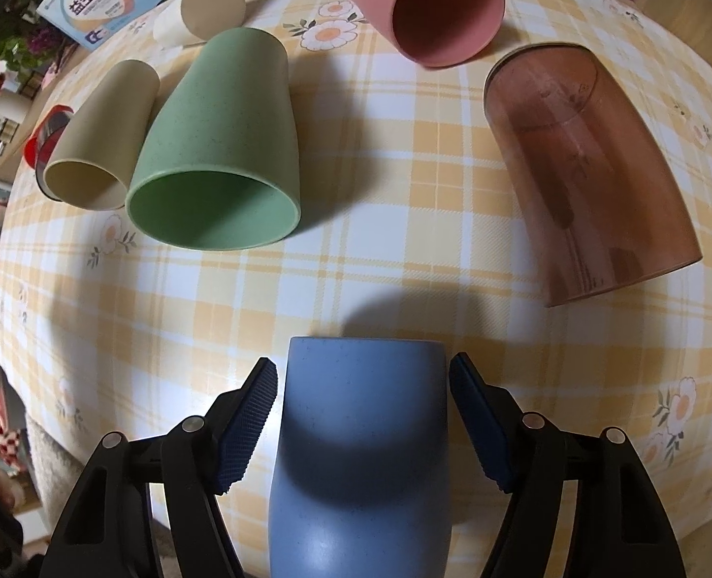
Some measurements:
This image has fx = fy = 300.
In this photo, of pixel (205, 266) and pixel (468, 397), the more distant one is pixel (205, 266).
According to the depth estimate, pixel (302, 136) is 15 cm from the camera.
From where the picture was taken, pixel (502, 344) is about 12 cm away.
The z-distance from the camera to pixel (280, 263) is 14 cm.
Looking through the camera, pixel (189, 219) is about 13 cm away.
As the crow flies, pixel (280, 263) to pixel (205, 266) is 5 cm.
